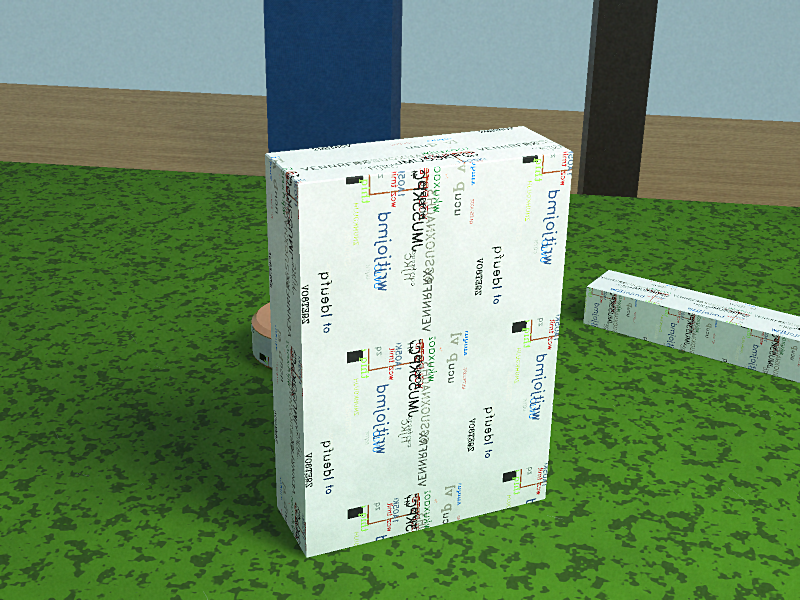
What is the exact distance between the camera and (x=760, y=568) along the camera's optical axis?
677mm

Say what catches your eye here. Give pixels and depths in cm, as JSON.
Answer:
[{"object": "box", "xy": [413, 329], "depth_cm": 64.6}]

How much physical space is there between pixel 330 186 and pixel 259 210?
667 mm

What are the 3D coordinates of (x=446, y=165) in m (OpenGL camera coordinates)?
(0.025, 0.073, -0.614)

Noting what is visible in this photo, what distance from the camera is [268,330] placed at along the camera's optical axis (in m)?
0.887

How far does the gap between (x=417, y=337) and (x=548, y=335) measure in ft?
0.293

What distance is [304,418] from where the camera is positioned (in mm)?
639

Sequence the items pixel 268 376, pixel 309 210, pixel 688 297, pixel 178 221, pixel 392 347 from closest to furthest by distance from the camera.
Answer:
1. pixel 309 210
2. pixel 392 347
3. pixel 268 376
4. pixel 688 297
5. pixel 178 221

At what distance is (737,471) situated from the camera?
0.775 meters

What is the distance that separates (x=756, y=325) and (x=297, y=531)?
0.429m

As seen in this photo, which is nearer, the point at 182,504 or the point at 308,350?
the point at 308,350

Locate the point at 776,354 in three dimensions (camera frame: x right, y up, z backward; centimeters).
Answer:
(30.0, -4.3, -89.6)

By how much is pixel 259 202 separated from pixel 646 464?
63.1 cm

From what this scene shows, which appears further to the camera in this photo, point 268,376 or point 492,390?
point 268,376

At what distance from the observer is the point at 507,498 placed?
2.381 feet

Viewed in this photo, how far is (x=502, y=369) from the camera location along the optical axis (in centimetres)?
68.3

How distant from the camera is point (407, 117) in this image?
17.038ft

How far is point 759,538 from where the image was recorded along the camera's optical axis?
70.5cm
